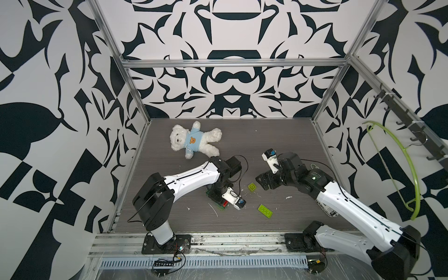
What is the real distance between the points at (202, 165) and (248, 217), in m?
0.425
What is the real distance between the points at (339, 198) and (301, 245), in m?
0.393
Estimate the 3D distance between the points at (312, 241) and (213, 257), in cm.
39.3
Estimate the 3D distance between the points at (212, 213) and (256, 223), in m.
0.205
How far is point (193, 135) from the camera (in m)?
1.018
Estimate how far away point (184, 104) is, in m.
1.180
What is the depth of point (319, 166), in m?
0.995
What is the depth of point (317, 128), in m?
1.250
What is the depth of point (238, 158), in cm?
70.9
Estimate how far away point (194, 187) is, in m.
0.524
